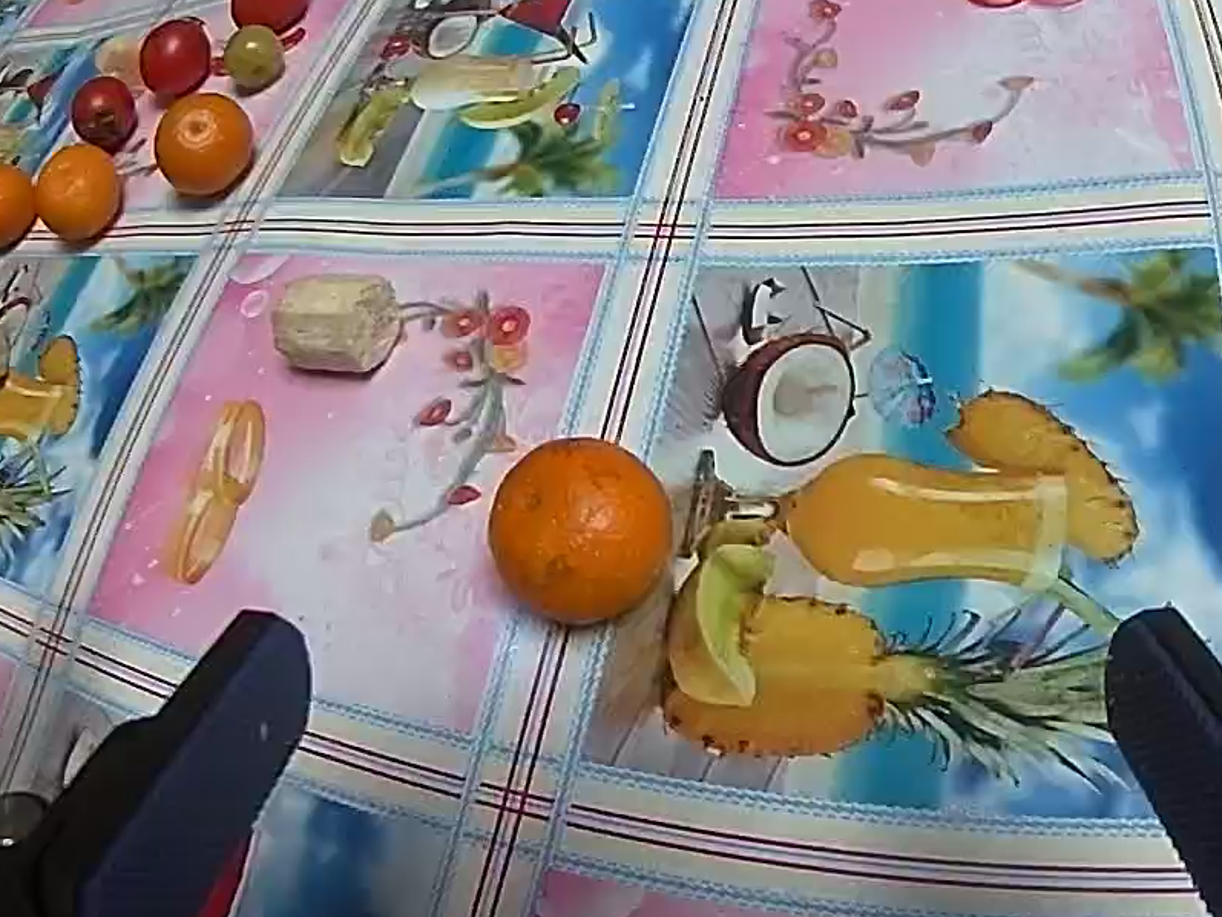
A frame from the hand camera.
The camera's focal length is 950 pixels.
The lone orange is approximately three centimetres in width.
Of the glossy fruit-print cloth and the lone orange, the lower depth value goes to the lone orange.
